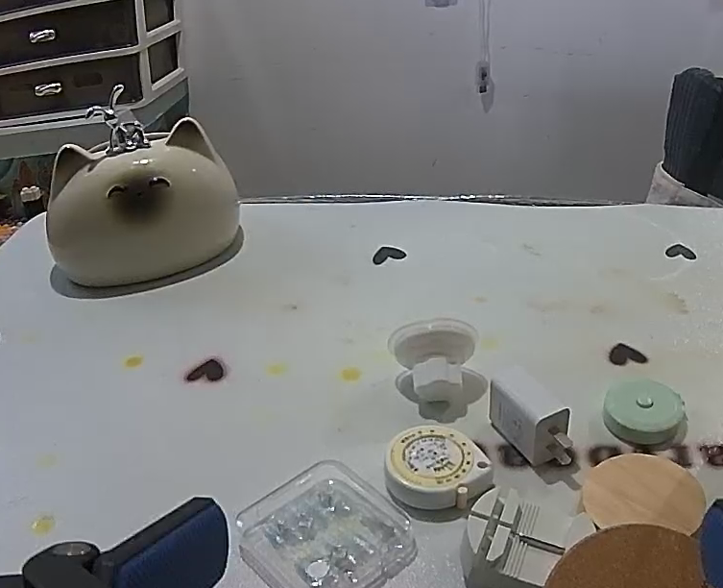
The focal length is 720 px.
Distance of the light wooden coaster at (644,493) from the lens?
approx. 346 millimetres

Please tell me whether the cat-shaped ceramic jar at (140,211) or the white charger plug at (529,413) is farther from the camera.
the cat-shaped ceramic jar

Estimate the camera's range to the point at (403,45).
approx. 1223 millimetres

Tell me the distance between the camera and the round tape measure at (433,466).
approx. 380 millimetres

Which one is farther, camera-wise: the green round disc at (644,411) or the point at (477,227)?
the point at (477,227)

which is deeper the white suction hook at (433,358) or the point at (334,143)
the point at (334,143)

What distance is there between the white charger plug at (529,413) and the cat-shaped ceramic jar at (140,211)?
approx. 364 millimetres

